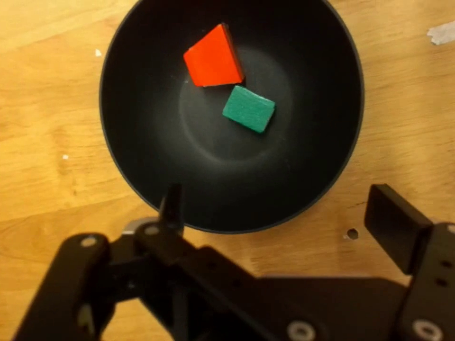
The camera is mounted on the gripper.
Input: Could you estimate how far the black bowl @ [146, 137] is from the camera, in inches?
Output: 10.6 inches
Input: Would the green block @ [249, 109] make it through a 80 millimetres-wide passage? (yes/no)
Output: Yes
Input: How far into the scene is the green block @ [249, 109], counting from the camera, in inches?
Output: 9.7 inches
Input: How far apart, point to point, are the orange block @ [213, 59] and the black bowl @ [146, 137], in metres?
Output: 0.079 metres
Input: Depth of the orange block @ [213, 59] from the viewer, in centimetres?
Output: 23.7 centimetres
